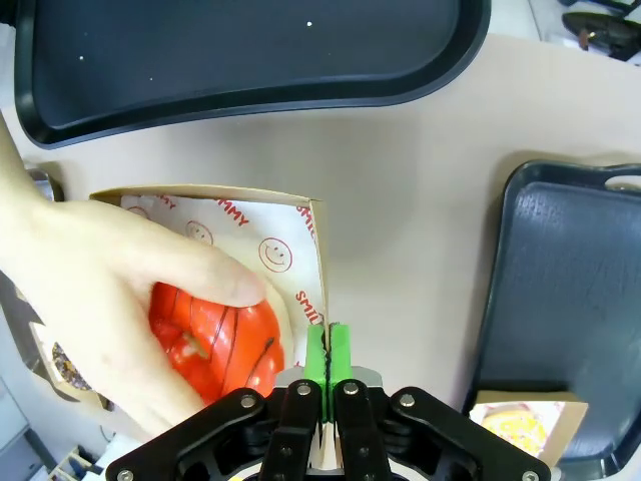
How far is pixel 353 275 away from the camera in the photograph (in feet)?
1.062

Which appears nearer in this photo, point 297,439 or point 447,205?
point 297,439

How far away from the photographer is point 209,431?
85 millimetres

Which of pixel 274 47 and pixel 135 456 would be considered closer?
pixel 135 456

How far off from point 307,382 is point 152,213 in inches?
4.51

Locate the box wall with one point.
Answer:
[321,246]

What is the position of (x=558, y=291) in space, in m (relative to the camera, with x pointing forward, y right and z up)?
(0.284, 0.213, -0.038)

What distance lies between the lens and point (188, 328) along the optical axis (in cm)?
15.9

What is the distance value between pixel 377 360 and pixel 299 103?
0.821 ft

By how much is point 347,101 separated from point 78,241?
0.204m

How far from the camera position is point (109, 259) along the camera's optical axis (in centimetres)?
13.8

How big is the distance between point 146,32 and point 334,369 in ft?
1.160

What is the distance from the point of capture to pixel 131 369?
5.62 inches

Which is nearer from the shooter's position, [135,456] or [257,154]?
[135,456]

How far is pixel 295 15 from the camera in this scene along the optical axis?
253 millimetres

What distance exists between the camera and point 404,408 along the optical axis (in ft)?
0.310

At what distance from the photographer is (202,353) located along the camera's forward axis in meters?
0.159

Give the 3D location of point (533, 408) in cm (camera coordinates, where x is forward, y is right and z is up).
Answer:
(29.8, 20.8, -15.9)

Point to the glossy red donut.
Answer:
(216, 340)
